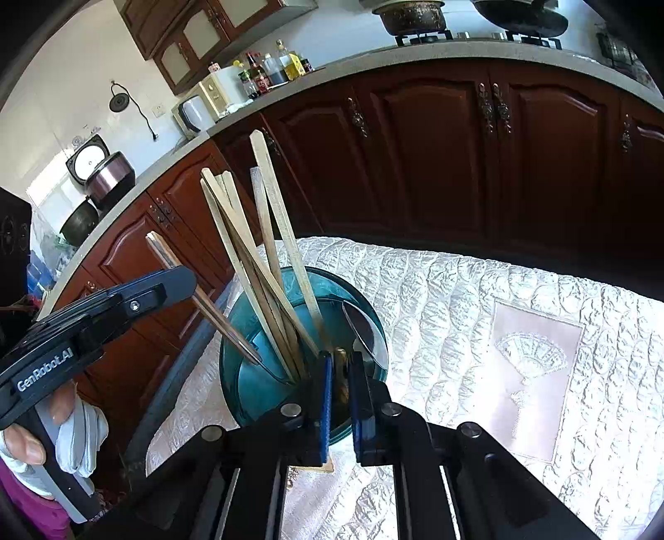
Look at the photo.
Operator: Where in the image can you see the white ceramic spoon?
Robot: There isn't a white ceramic spoon in this view.
Operator: Give a pixel on the white quilted cloth, and its distance along the optical axis in centimetres.
Robot: (456, 312), 23 centimetres
